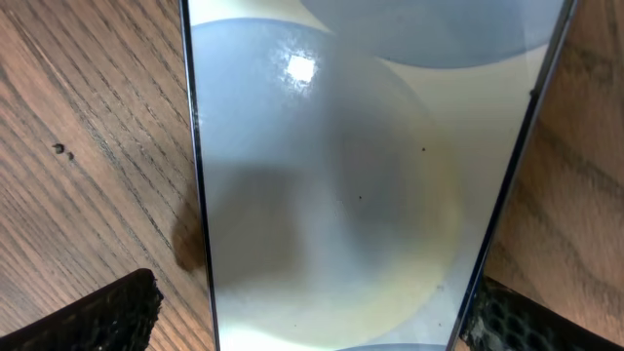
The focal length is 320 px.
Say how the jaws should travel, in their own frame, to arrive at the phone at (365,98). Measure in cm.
right 1.4 cm; up 5.5 cm; forward 0.7 cm
